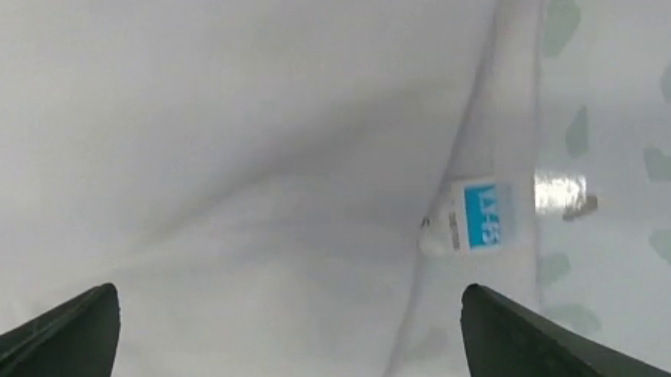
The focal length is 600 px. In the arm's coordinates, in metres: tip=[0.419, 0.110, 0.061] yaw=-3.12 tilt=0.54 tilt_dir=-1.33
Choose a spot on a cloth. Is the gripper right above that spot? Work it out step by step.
Cloth: pixel (177, 159)
Where the gripper would land: (311, 227)
Error right in the image ≈ -0.045 m
Error up in the image ≈ 0.022 m
Image right, in the arm's axes = (cos(yaw), sin(yaw)) = (cos(-3.12), sin(-3.12)) = (-1.000, -0.022)
Image up, in the arm's axes = (-sin(yaw), cos(yaw)) = (0.022, -1.000)
Move = error right × image right + error up × image up = -0.045 × (-1.000, -0.022) + 0.022 × (0.022, -1.000) = (0.045, -0.021) m
New position = tip + move = (0.419, 0.110) + (0.045, -0.021) = (0.464, 0.089) m
Distance to move = √(0.045² + (-0.021)²) = 0.050 m
Lined up (within 0.02 m)? 0.050 ≥ 0.02, so no
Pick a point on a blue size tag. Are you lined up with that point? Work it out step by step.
Blue size tag: pixel (474, 217)
Where the gripper would land: (311, 227)
Error right in the image ≈ 0.053 m
Error up in the image ≈ 0.006 m
Image right, in the arm's axes = (cos(yaw), sin(yaw)) = (cos(-3.12), sin(-3.12)) = (-1.000, -0.022)
Image up, in the arm's axes = (-sin(yaw), cos(yaw)) = (0.022, -1.000)
Move = error right × image right + error up × image up = 0.053 × (-1.000, -0.022) + 0.006 × (0.022, -1.000) = (-0.053, -0.007) m
New position = tip + move = (0.419, 0.110) + (-0.053, -0.007) = (0.366, 0.103) m
Distance to move = √((-0.053)² + (-0.007)²) = 0.053 m
Lined up (within 0.02 m)? 0.053 ≥ 0.02, so no
